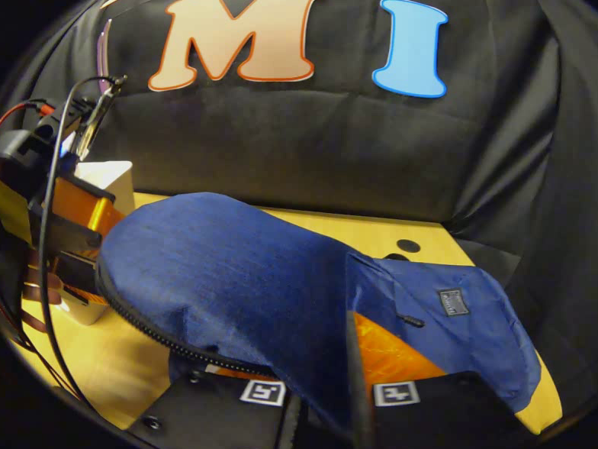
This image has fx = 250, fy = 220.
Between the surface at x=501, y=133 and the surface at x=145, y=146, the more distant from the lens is the surface at x=145, y=146.
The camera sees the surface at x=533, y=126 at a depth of 36.6 centimetres.
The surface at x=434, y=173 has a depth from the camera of 49.3 centimetres.
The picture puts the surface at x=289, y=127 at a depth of 48.1 centimetres.
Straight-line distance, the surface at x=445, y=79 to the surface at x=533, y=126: 31.8 centimetres.
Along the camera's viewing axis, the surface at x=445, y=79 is 36.6 centimetres out.
